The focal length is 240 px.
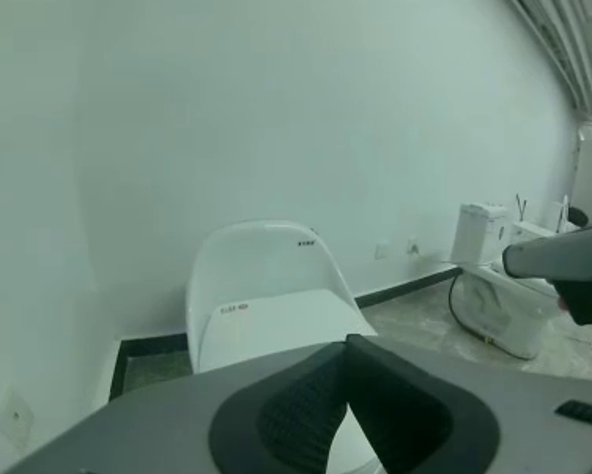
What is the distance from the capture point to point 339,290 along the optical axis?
2.044 ft

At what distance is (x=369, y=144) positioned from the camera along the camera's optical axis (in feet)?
3.116

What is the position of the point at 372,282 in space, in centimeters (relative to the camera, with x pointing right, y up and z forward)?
(39.6, -24.5, 119.2)

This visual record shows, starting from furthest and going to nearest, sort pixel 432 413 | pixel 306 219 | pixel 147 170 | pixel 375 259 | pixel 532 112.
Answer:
1. pixel 532 112
2. pixel 375 259
3. pixel 306 219
4. pixel 147 170
5. pixel 432 413

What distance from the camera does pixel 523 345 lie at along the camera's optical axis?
738 mm

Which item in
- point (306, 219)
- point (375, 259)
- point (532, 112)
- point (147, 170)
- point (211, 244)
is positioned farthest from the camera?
point (532, 112)

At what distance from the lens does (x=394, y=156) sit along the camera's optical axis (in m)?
1.010

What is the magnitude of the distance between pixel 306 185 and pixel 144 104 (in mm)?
630

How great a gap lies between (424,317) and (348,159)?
90.6 centimetres

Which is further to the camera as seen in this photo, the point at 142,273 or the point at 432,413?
the point at 142,273

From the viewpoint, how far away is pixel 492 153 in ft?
4.166

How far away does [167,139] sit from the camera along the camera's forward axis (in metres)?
0.712

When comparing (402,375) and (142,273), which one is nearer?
(402,375)

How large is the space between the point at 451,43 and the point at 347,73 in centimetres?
78.9

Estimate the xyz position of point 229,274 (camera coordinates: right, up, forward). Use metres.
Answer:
(-0.162, -0.091, 0.572)

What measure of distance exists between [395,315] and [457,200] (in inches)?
32.37

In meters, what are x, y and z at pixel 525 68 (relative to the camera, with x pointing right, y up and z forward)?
(1.943, 1.507, 1.193)

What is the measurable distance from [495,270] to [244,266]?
1.039m

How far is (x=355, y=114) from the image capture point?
0.889 meters

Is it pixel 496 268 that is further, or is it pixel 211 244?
pixel 496 268

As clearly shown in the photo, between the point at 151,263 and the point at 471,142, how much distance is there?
1.781 meters

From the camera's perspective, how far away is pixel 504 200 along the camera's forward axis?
1.474 metres

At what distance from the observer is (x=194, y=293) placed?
51.3 cm
